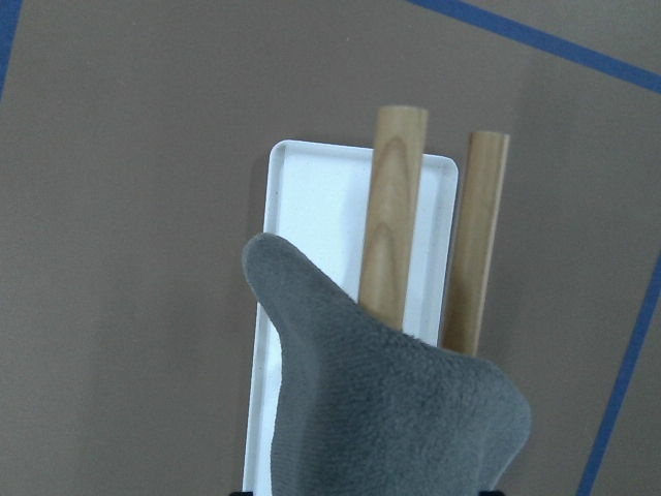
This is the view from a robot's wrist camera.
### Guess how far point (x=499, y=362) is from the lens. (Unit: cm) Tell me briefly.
Point (x=499, y=362) sits 30.1 cm from the camera.

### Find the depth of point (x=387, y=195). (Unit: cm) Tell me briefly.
From the viewpoint of this photo, point (x=387, y=195) is 13.8 cm away.

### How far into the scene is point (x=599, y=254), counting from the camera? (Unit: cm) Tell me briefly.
Point (x=599, y=254) is at a depth of 30.1 cm.

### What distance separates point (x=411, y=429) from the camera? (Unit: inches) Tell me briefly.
The distance between the lens and point (x=411, y=429) is 4.6 in.

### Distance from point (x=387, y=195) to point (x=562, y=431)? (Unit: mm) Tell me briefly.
The actual distance between point (x=562, y=431) and point (x=387, y=195) is close to 259 mm.

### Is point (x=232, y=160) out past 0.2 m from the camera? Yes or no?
yes

